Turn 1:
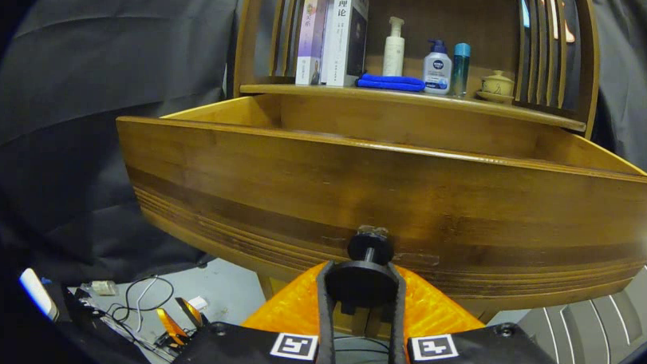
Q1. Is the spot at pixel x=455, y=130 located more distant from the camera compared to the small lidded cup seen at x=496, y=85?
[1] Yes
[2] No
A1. [2] No

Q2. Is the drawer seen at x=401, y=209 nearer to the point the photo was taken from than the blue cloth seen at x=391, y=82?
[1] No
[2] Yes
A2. [2] Yes

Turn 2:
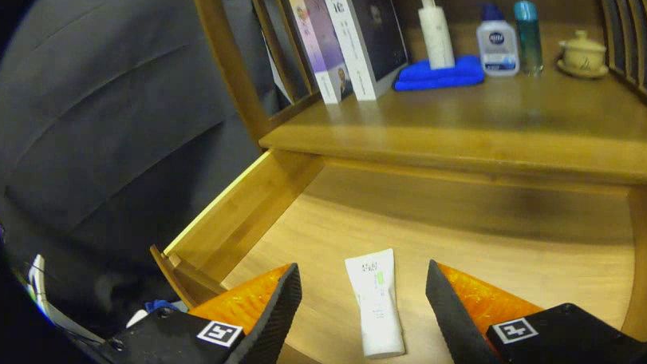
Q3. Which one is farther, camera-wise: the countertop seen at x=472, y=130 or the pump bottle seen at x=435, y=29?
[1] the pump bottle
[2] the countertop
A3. [1] the pump bottle

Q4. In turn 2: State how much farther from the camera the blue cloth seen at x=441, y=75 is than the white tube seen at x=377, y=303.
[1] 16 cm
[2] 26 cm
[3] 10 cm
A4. [3] 10 cm

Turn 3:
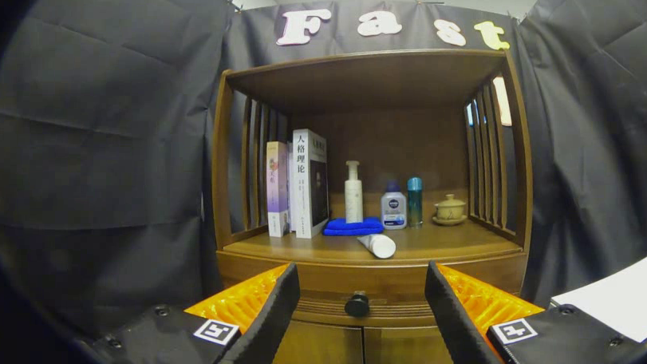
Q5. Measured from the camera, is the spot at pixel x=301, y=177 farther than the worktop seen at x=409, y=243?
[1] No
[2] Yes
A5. [2] Yes

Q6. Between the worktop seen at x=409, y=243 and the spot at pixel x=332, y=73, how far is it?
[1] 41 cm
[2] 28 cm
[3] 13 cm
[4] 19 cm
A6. [1] 41 cm

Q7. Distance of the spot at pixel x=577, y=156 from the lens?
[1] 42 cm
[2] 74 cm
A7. [2] 74 cm

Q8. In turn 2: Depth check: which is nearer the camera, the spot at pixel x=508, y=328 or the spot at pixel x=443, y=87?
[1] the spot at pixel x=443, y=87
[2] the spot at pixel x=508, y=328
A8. [2] the spot at pixel x=508, y=328

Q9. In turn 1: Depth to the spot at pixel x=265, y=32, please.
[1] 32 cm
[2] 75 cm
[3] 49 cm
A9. [2] 75 cm

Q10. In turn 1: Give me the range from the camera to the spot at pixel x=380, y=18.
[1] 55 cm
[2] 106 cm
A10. [1] 55 cm

